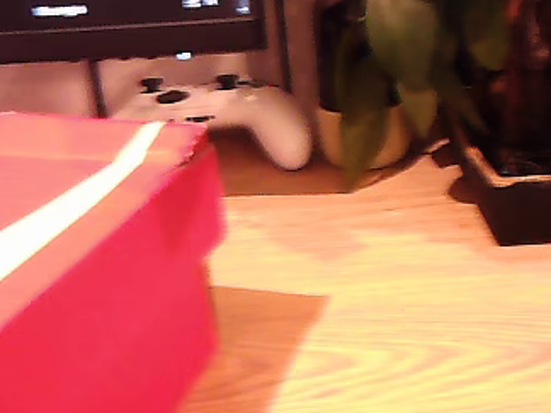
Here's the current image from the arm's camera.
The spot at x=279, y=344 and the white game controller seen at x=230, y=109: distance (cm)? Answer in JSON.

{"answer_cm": 24.7}

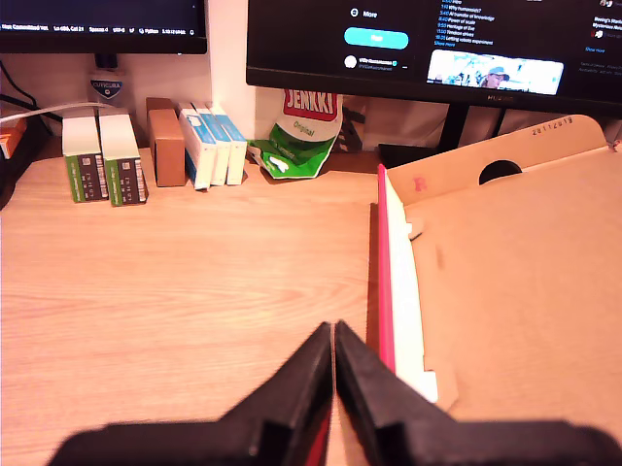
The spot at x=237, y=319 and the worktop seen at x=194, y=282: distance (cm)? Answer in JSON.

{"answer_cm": 5.7}

